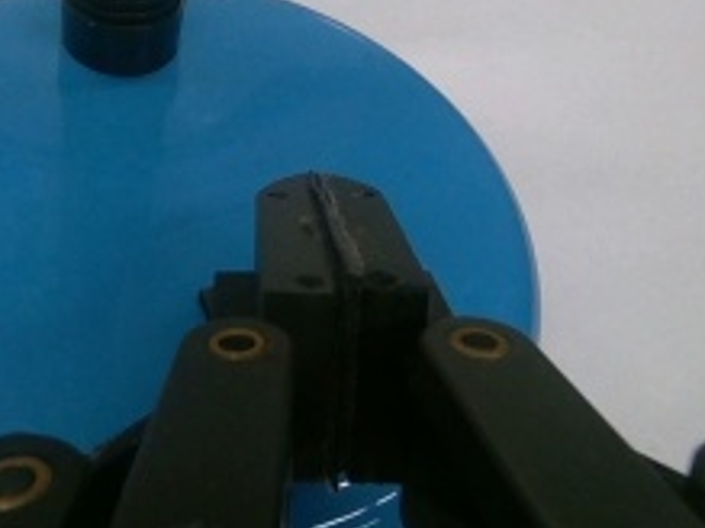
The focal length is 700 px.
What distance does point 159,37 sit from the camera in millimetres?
131

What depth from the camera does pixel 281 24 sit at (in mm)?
154

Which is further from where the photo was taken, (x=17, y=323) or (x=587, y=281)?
(x=587, y=281)

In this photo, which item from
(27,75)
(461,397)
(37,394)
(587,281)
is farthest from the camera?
(587,281)

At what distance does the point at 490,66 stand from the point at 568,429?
0.539ft

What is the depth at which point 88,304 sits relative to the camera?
0.104 m

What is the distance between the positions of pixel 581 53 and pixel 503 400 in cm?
18.5

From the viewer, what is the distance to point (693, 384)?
0.528 ft

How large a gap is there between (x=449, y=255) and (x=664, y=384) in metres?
0.061

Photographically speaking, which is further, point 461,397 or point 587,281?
point 587,281

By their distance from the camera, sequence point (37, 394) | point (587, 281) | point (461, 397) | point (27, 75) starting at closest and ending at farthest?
point (461, 397) < point (37, 394) < point (27, 75) < point (587, 281)

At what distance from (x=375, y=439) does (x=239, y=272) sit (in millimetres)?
41

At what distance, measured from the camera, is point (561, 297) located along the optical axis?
6.48 inches

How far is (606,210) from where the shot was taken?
186 millimetres

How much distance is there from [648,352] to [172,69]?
11.8 cm

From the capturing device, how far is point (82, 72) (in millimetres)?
130

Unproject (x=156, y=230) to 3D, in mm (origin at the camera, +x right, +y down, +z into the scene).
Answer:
(-33, -6, 115)

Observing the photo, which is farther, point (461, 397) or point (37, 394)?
point (37, 394)

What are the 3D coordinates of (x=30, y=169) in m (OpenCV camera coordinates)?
(-0.056, -0.017, 0.114)

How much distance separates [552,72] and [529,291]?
106 mm

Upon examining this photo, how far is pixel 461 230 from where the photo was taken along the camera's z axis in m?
0.135

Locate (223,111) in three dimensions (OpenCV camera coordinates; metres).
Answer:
(-0.025, -0.030, 0.134)

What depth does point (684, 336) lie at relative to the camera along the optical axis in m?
0.168
